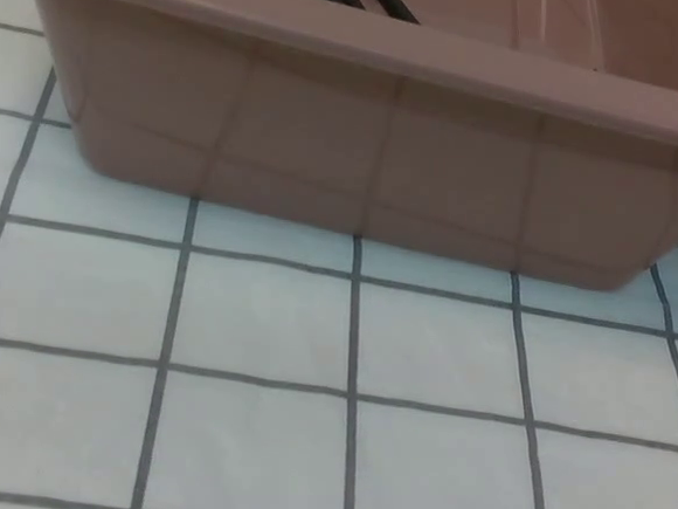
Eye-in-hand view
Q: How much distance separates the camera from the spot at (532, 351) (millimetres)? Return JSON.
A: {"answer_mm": 289}
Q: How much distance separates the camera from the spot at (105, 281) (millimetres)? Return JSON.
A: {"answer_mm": 269}
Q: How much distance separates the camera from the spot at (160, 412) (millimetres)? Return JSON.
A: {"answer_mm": 248}
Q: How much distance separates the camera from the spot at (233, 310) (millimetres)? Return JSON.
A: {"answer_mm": 273}
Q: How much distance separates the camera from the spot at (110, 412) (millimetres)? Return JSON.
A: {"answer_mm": 245}
